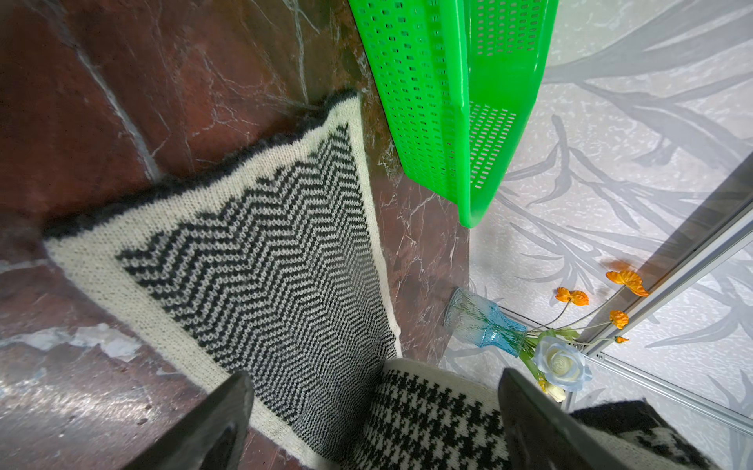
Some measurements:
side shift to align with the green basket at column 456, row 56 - 4.4 centimeters right
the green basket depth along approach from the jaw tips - 10.6 centimeters
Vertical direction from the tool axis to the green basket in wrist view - up
